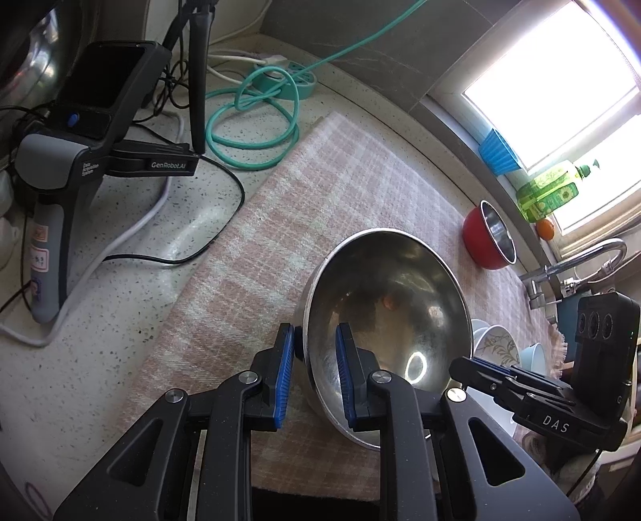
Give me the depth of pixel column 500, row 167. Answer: around 39.7 centimetres
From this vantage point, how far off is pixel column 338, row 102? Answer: around 38.4 centimetres
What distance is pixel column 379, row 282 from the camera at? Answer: around 17.5 centimetres
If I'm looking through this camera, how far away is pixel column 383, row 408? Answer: around 6.6 centimetres
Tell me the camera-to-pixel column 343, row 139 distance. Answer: around 28.8 centimetres
